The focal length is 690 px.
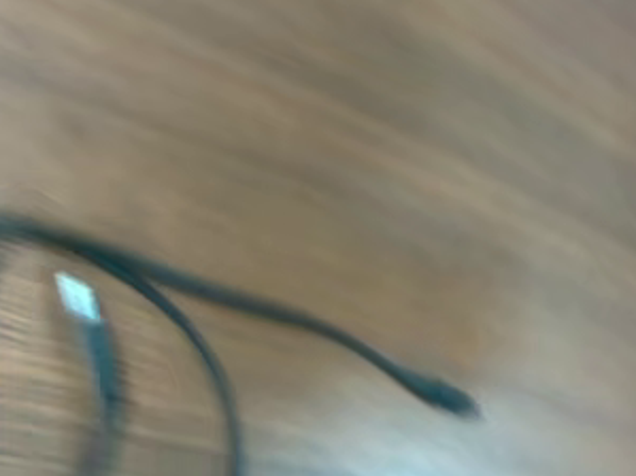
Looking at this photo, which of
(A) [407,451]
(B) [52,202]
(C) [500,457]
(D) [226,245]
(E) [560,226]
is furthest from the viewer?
(E) [560,226]

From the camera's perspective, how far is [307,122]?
292 mm

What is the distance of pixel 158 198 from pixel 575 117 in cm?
24.4

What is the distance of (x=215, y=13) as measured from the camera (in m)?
0.28

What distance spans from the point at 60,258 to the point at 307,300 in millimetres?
96

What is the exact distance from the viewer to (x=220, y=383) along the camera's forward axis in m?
0.25

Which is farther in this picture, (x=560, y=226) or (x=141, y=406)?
(x=560, y=226)

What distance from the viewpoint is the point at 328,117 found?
299 mm

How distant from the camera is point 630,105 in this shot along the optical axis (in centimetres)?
41.5

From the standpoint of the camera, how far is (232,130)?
10.76 inches

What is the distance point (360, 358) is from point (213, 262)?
0.07m

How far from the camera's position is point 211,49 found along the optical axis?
0.28 metres

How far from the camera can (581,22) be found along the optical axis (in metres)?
0.40

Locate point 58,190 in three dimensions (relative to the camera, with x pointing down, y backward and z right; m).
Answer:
(-0.016, -0.234, -0.088)

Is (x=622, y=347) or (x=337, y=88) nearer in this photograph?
(x=337, y=88)

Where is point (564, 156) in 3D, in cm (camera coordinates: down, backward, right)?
(-4.3, -37.6, 13.2)

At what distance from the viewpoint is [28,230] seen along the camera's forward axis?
0.23 m

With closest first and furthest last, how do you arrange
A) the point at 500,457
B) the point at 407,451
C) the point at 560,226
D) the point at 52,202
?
the point at 52,202 < the point at 407,451 < the point at 500,457 < the point at 560,226

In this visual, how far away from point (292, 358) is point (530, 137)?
18.2cm

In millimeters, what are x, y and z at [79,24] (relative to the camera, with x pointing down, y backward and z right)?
(-75, -249, -84)

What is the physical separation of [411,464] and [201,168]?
15.1cm

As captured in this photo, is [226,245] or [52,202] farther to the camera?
[226,245]

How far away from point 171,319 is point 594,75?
28.7cm
